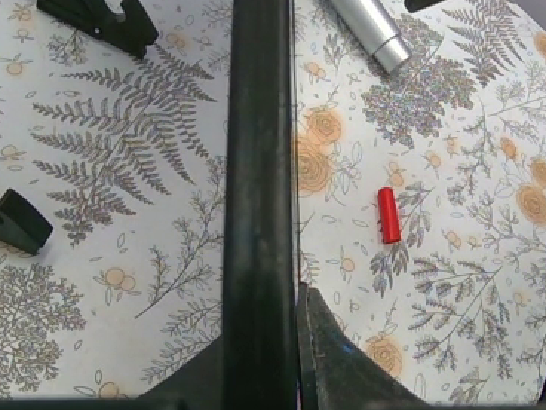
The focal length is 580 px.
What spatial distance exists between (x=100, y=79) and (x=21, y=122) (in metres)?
0.057

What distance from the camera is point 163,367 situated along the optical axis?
306 mm

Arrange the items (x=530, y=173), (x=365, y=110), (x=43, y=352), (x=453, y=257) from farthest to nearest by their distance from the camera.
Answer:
(x=530, y=173)
(x=365, y=110)
(x=453, y=257)
(x=43, y=352)

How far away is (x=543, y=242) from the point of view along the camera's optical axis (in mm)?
470

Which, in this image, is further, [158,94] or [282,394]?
[158,94]

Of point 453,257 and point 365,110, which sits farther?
point 365,110

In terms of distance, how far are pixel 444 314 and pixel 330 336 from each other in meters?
0.316

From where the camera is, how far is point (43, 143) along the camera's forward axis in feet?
1.099

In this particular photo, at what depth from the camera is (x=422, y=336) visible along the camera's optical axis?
0.381m

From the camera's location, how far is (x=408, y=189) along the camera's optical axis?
0.435 meters

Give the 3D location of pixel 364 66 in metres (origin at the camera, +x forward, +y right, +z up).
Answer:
(0.475, 0.075, 0.112)

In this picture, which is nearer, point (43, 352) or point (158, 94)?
point (43, 352)

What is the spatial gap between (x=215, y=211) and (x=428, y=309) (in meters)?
0.160

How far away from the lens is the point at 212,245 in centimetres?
34.9

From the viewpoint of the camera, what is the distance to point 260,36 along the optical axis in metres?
0.076

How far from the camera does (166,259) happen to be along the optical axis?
333 millimetres

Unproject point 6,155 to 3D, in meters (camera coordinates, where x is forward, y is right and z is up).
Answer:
(0.323, -0.145, 0.027)

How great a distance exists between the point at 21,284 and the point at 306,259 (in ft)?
0.544

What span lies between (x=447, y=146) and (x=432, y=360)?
7.20 inches

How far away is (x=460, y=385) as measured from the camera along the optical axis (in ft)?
1.233

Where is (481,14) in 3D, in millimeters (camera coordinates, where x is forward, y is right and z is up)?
(582, 210, 191)

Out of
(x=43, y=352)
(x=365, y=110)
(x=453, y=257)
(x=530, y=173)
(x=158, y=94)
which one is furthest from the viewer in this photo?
(x=530, y=173)

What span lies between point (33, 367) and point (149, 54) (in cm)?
21.3
